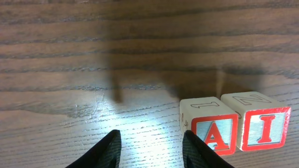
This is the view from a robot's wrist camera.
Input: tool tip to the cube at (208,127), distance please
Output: From the fingertips, the distance to the cube at (208,127) comes to 37 mm.
